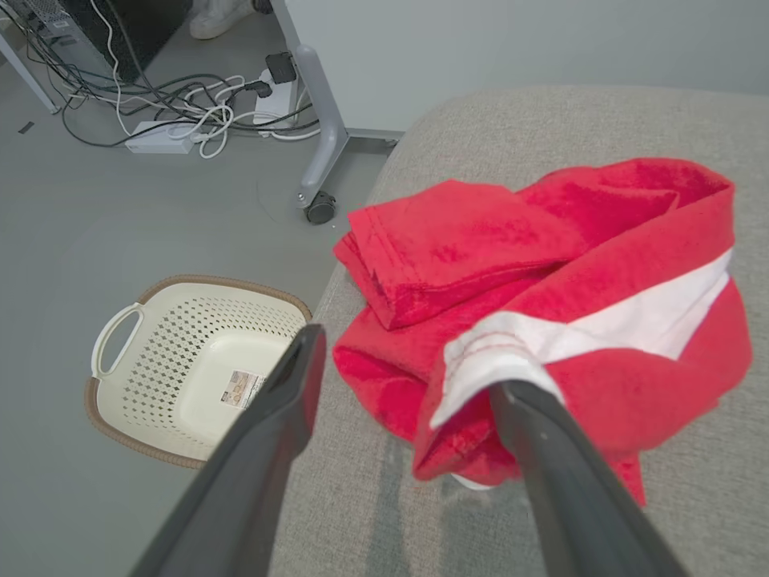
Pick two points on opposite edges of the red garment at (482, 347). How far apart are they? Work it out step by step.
Actual size ≈ 17.3 cm
Edges: (336, 363), (745, 320)
Apparent size = √((745 - 336)² + (363 - 320)²) = 411 px
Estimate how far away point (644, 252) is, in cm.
14.6
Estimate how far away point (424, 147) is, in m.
0.33
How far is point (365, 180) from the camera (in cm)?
75.0
